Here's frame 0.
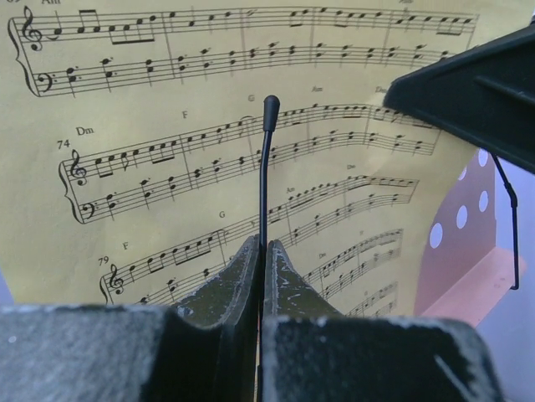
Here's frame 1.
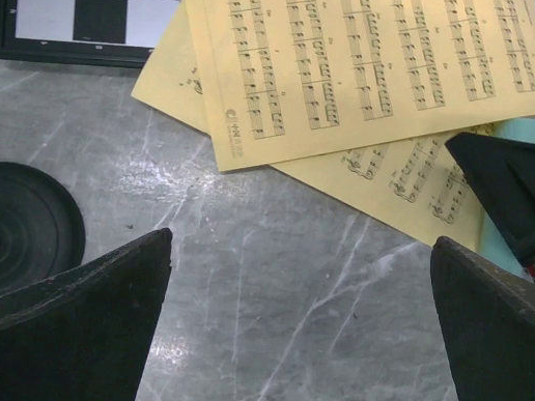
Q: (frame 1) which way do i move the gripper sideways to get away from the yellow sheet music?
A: Left.
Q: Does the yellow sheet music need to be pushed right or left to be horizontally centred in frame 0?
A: Right.
